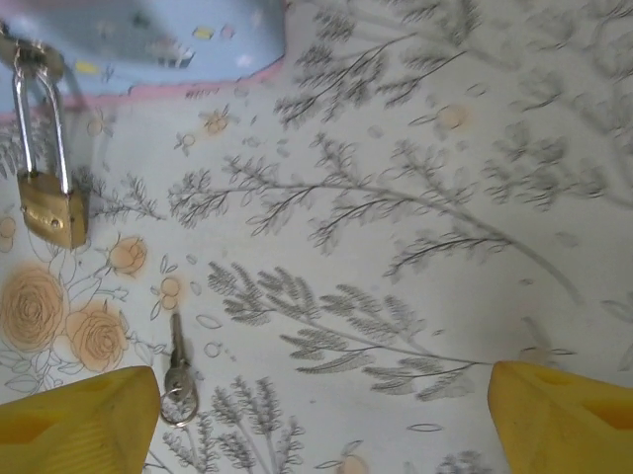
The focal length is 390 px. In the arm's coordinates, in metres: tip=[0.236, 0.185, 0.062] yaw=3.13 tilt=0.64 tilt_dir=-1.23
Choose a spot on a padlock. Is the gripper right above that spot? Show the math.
Padlock: at (53, 207)
Where the gripper would land: (357, 353)
Gap right in the picture ≈ -0.122 m
Gap up in the picture ≈ 0.060 m
Picture right, in the arm's axes = (cos(yaw), sin(yaw)) = (cos(3.13), sin(3.13)) = (-1.000, 0.012)
Picture up, in the arm's axes = (-sin(yaw), cos(yaw)) = (-0.012, -1.000)
Move = gap right * picture right + gap up * picture up = -0.122 * (-1.000, 0.012) + 0.060 * (-0.012, -1.000) = (0.121, -0.061) m
Goal = tip + move = (0.236, 0.185) + (0.121, -0.061) = (0.357, 0.124) m
Distance to move = sqrt(0.121^2 + (-0.061)^2) = 0.136 m
Lined up (within 0.02 m)? 0.136 >= 0.02, so no
